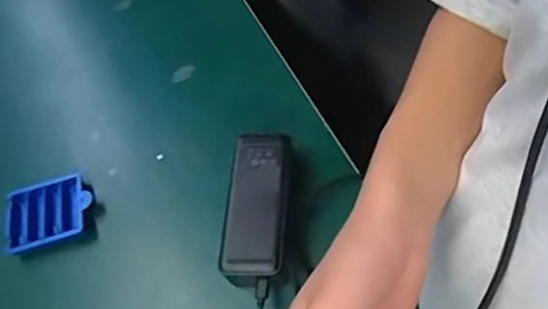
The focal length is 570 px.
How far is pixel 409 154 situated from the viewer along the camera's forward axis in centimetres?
35.4

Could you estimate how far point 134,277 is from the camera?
0.558 meters

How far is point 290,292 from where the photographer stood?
53.7 cm

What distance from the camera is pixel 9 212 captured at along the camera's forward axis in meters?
0.597

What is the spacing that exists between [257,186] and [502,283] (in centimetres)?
24.9

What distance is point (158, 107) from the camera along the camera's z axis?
0.632 metres

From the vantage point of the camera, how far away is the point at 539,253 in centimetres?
28.7

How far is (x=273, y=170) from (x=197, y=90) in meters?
0.172

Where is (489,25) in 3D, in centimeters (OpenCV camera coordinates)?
(15.4, -9.1, 37.8)

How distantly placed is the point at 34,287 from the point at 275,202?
0.236 metres

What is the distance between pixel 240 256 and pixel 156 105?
0.712 ft

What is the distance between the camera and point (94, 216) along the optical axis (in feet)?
1.962

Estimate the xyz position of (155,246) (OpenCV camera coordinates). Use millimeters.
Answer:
(-106, 83, 565)

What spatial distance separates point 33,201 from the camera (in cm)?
59.6

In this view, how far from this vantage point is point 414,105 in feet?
1.222

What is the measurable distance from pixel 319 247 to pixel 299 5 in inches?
18.63

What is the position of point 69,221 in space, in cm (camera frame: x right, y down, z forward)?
(-18.5, 5.9, 57.4)

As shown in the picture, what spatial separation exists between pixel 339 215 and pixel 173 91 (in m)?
0.229
